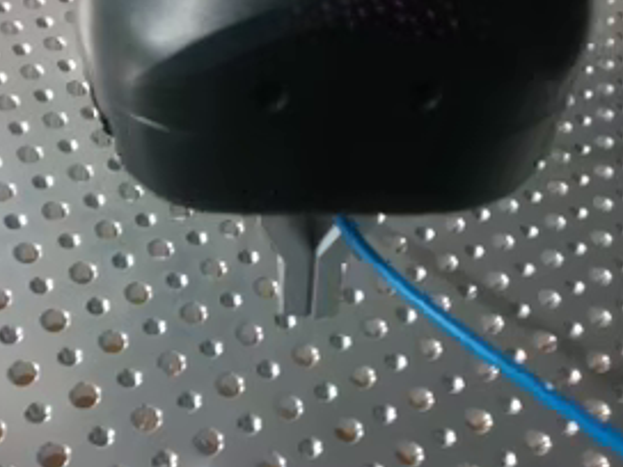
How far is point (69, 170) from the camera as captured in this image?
0.256 m

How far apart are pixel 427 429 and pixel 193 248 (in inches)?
3.97

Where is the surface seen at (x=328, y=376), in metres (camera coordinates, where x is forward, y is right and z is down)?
(0.229, 0.006, 0.047)

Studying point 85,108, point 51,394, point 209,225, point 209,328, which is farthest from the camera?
point 85,108

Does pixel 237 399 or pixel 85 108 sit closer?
pixel 237 399

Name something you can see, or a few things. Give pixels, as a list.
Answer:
- thin blue cable (500,367)

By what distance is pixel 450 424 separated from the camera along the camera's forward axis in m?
0.229

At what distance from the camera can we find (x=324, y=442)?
8.47 inches

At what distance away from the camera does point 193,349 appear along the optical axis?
224 millimetres

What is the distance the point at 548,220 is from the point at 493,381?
0.086 metres

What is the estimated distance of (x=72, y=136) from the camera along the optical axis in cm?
26.6

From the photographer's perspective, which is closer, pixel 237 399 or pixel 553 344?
pixel 237 399

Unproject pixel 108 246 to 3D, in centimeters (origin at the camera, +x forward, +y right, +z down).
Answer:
(24.0, -7.1, 0.4)

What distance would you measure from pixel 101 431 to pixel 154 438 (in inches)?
0.62

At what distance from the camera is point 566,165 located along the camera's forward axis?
1.043ft

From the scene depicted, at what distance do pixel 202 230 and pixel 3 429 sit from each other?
0.315 feet

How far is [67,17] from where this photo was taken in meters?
0.306

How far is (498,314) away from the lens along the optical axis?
261mm
